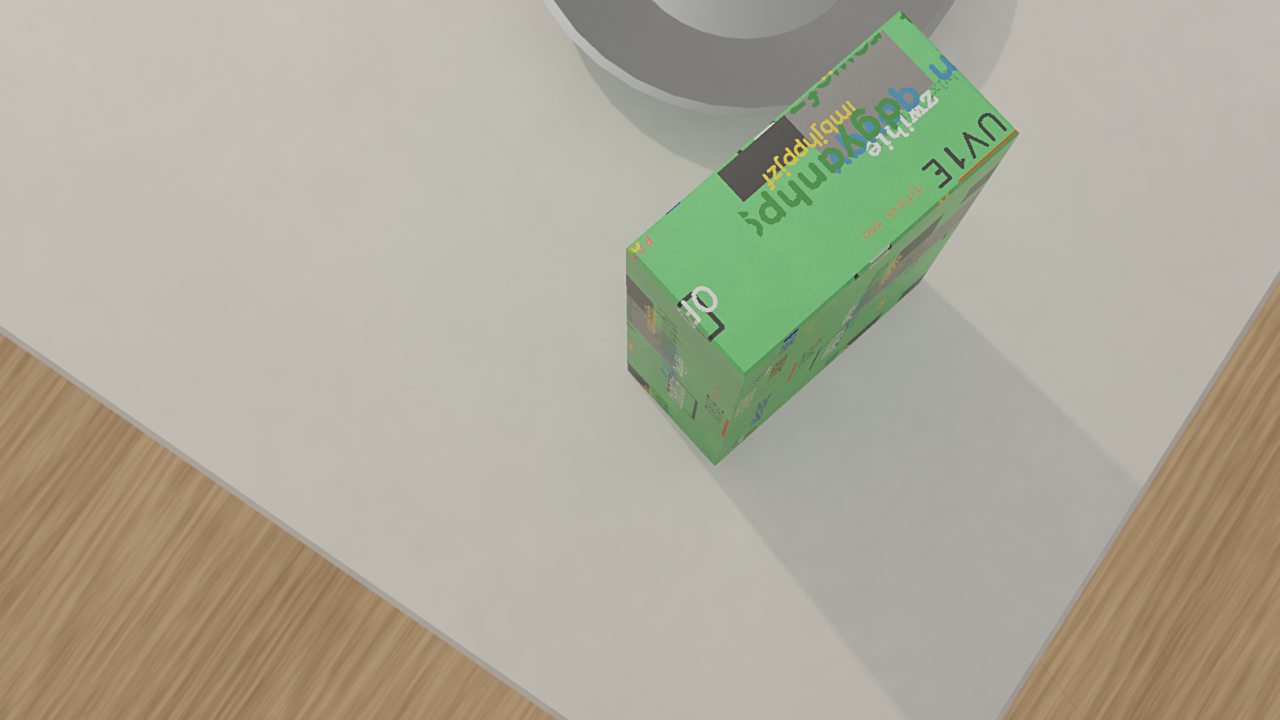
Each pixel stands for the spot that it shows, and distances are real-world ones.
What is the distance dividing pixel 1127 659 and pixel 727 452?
26.78 inches

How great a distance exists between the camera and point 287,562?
3.939 ft

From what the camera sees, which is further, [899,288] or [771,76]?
[771,76]

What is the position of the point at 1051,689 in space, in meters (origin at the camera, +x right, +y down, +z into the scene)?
(0.257, 0.206, 1.188)

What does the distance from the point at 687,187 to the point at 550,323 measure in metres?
0.063

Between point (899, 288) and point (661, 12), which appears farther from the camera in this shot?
point (661, 12)

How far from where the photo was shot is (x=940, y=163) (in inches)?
17.74

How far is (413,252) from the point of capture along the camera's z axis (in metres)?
0.613

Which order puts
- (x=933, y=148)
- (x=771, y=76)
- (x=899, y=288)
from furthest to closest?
(x=771, y=76) > (x=899, y=288) > (x=933, y=148)

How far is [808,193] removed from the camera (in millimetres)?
449

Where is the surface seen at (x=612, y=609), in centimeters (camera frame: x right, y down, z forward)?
(-0.9, 7.8, 59.2)

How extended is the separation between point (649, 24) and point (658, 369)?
133mm

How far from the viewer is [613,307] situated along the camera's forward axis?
0.610m

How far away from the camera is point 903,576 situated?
0.594 metres

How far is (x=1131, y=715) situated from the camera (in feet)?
3.890

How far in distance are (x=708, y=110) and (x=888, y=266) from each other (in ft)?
0.441

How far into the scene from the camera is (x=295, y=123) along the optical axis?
2.036 ft
